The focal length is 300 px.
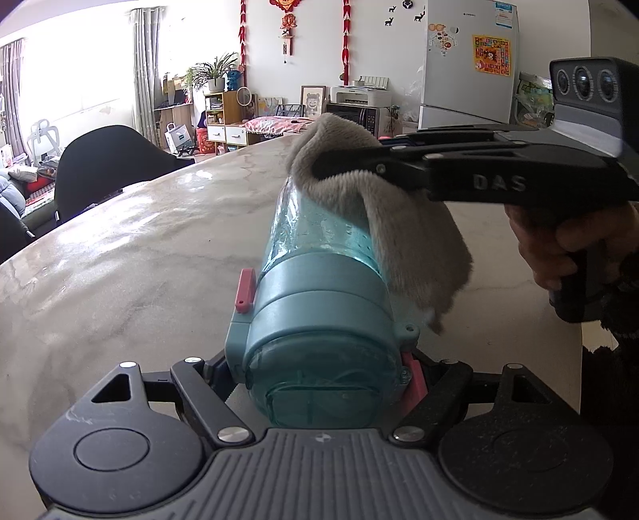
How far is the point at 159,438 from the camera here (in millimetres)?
55

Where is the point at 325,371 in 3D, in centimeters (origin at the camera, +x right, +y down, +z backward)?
(0.0, 2.8, -9.5)

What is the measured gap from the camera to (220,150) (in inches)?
120.02

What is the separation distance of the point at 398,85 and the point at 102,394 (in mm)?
2492

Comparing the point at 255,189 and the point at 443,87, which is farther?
the point at 443,87

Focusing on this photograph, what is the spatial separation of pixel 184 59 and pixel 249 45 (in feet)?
4.387

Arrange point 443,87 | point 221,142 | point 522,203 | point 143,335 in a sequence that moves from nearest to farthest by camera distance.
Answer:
point 522,203 → point 143,335 → point 443,87 → point 221,142

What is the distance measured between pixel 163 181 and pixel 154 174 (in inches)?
20.81

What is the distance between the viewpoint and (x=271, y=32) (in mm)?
2156

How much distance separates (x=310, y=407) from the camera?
0.101 m

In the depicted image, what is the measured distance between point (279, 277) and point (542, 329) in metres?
0.209

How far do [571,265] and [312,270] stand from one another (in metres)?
0.138

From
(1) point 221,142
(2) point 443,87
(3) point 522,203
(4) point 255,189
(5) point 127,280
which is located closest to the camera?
(3) point 522,203

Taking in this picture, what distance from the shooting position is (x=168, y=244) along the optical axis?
30.2cm

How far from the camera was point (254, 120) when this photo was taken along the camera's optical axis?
264.5 centimetres

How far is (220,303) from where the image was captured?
22.5 centimetres

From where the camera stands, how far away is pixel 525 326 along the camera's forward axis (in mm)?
192

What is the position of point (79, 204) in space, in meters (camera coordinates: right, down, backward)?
(-0.740, -0.243, -0.651)

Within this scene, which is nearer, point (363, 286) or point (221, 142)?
point (363, 286)

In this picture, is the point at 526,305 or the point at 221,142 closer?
the point at 526,305

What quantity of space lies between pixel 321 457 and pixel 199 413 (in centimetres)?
3.7

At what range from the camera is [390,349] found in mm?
97

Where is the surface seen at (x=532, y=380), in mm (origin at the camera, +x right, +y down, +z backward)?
(69, 32, -77)
